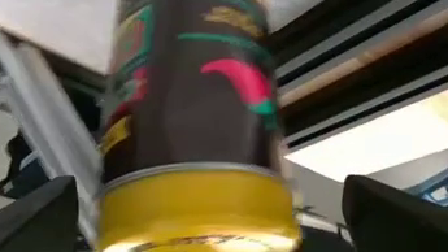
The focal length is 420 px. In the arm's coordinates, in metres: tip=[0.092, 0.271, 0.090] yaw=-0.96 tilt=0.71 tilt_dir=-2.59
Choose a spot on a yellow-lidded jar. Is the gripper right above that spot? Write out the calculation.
Yellow-lidded jar: at (187, 81)
Spot straight below the gripper: (215, 192)
Error right in the picture ≈ -0.009 m
Error up in the picture ≈ 0.022 m
Picture right, in the arm's axes = (cos(yaw), sin(yaw)) = (cos(-0.96), sin(-0.96)) = (0.574, -0.819)
Picture up, in the arm's axes = (-sin(yaw), cos(yaw)) = (0.819, 0.574)
Move = error right × picture right + error up × picture up = -0.009 × (0.574, -0.819) + 0.022 × (0.819, 0.574) = (0.013, 0.020) m
Target = tip + move = (0.092, 0.271) + (0.013, 0.020) = (0.105, 0.291) m
Length of the move = √(0.013² + 0.020²) = 0.024 m
Lined up (within 0.02 m)? 0.024 ≥ 0.02, so no
